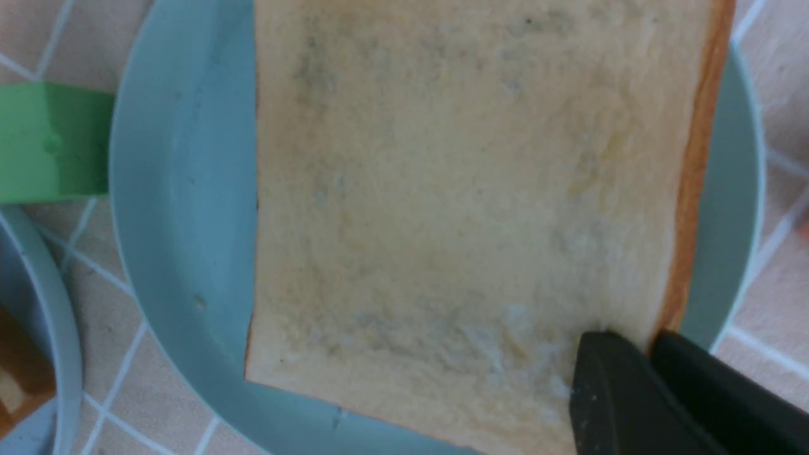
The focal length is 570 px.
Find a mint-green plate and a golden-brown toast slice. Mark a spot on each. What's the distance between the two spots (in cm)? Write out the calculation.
Mint-green plate: pixel (184, 208), depth ≈ 19.9 cm
Golden-brown toast slice: pixel (456, 208), depth ≈ 11.7 cm
Difference across the image ≈ 8.8 cm
Depth difference = 19.9 - 11.7 = 8.2 cm
Total distance = √(difference across the image² + depth difference²) = √(8.8² + 8.2²) = 12.0 cm
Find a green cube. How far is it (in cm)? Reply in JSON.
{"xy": [50, 141], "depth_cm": 18.0}
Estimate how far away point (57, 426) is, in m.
0.213
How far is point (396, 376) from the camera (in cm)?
12.7
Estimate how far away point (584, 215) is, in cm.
10.5
